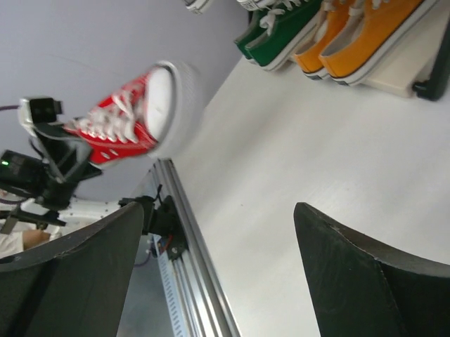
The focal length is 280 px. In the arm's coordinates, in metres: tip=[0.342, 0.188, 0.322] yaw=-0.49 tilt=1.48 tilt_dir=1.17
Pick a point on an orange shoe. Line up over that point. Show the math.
Orange shoe: at (378, 24)
Going straight down, the gripper lands at: (394, 284)
Offset right in the picture ≈ 0.108 m (measured in the arm's xy plane; from this camera angle, the point appears left of the landing spot)
Offset up in the picture ≈ 0.327 m
Picture right, in the arm's axes = (cos(yaw), sin(yaw)) = (cos(-0.49), sin(-0.49)) = (0.882, -0.471)
Picture up, in the arm's axes = (-sin(yaw), cos(yaw)) = (0.471, 0.882)
Move = offset right * picture right + offset up * picture up = 0.108 * (0.882, -0.471) + 0.327 * (0.471, 0.882) = (0.249, 0.238) m
Target = tip + move = (0.342, 0.188) + (0.249, 0.238) = (0.591, 0.426) m
Distance to move = sqrt(0.249^2 + 0.238^2) = 0.344 m
Lined up already (within 0.02 m)? 0.344 >= 0.02, so no
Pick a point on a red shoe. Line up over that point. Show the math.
Red shoe: at (131, 123)
Going straight down, the gripper lands at: (394, 284)
Offset right in the picture ≈ -0.101 m
Offset up in the picture ≈ 0.115 m
Picture right, in the arm's axes = (cos(yaw), sin(yaw)) = (cos(-0.49), sin(-0.49)) = (0.882, -0.471)
Picture up, in the arm's axes = (-sin(yaw), cos(yaw)) = (0.471, 0.882)
Move = offset right * picture right + offset up * picture up = -0.101 * (0.882, -0.471) + 0.115 * (0.471, 0.882) = (-0.035, 0.149) m
Target = tip + move = (0.342, 0.188) + (-0.035, 0.149) = (0.307, 0.337) m
Distance to move = sqrt((-0.035)^2 + 0.149^2) = 0.153 m
Lined up already (within 0.02 m)? 0.153 >= 0.02, so no
